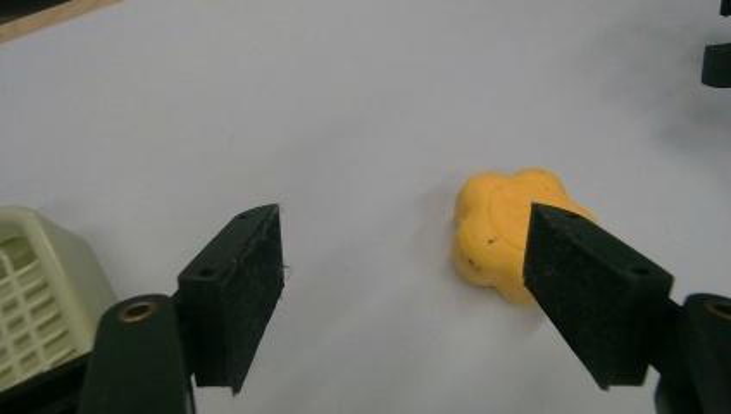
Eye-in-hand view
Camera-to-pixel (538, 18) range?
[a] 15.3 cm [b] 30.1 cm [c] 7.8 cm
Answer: b
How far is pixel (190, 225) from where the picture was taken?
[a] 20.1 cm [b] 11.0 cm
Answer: a
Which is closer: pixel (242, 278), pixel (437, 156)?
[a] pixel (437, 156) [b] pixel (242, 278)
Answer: b
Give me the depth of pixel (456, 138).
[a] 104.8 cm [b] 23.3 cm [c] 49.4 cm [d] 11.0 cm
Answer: b
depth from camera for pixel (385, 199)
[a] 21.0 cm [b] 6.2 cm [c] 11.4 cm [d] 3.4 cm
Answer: a
